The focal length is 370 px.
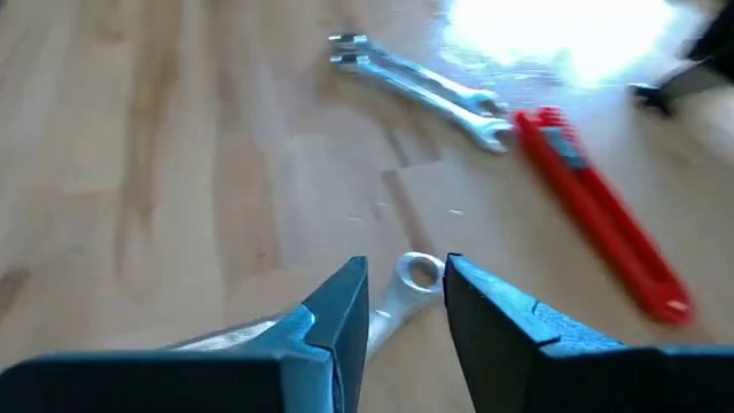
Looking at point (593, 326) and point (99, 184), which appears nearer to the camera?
point (593, 326)

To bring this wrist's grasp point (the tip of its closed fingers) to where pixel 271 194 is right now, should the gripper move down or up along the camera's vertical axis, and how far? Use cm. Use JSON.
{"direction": "up", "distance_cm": 2.6}

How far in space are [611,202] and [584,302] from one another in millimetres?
60

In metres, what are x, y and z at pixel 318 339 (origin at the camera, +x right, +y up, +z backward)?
(-0.009, -0.021, -0.061)

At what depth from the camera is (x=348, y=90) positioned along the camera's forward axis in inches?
10.18

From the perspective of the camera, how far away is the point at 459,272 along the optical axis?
3.58 inches

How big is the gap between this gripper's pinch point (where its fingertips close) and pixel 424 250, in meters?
0.074

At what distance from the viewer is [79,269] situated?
0.160 metres

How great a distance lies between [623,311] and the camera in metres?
0.171

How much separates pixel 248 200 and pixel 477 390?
148mm

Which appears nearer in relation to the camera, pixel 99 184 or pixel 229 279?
pixel 229 279

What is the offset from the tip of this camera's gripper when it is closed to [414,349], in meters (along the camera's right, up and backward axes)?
(0.006, -0.039, -0.043)

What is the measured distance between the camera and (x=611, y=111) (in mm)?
272

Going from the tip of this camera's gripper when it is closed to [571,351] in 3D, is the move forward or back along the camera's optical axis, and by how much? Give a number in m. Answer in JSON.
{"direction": "back", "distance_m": 0.054}

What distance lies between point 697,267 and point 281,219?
216 mm

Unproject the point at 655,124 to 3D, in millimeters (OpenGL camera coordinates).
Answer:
(205, 61, -267)

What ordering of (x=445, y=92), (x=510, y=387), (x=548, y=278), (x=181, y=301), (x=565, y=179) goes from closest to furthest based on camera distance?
(x=510, y=387) → (x=181, y=301) → (x=548, y=278) → (x=565, y=179) → (x=445, y=92)

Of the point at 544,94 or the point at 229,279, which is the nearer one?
the point at 229,279

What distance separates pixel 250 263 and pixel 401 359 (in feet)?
0.260

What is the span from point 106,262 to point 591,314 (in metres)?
0.220

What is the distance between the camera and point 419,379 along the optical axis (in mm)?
145

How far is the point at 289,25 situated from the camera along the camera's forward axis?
1.013ft

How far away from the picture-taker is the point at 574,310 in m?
0.169

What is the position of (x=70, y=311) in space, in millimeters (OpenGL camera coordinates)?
(-123, -42, -149)

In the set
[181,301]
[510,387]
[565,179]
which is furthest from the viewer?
[565,179]

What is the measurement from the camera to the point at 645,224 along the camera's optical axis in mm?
207

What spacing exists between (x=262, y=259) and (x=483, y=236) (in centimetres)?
11.0
